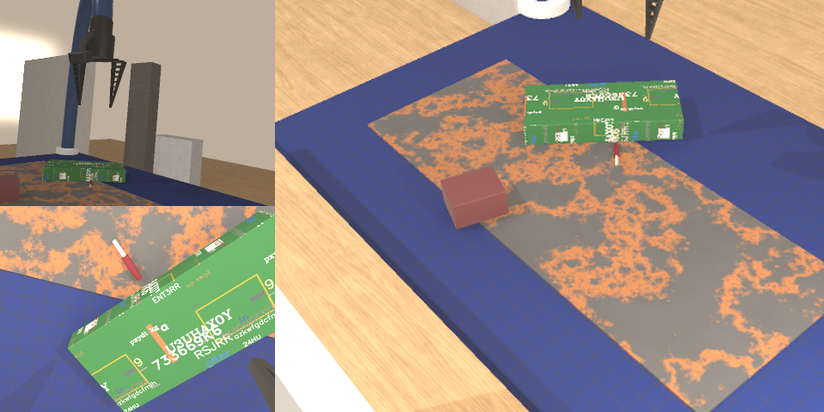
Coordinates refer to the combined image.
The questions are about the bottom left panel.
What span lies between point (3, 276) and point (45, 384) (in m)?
0.13

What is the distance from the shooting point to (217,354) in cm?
29.8

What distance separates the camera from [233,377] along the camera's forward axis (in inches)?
13.83

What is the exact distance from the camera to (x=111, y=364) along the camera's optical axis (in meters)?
0.30

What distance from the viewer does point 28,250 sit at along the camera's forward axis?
28.8 cm

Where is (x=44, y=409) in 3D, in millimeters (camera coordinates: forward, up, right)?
(363, -117, -108)

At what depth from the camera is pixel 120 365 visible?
0.986 feet

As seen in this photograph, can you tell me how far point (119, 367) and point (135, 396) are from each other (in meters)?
0.04

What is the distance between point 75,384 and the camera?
351 millimetres

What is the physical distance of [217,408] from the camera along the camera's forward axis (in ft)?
1.21

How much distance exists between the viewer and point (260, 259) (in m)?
0.26

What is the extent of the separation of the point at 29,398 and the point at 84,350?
0.383 feet

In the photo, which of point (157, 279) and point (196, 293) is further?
point (157, 279)

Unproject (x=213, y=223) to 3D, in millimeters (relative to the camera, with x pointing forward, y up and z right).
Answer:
(283, 77, 68)

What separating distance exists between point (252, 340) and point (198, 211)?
12.7 cm
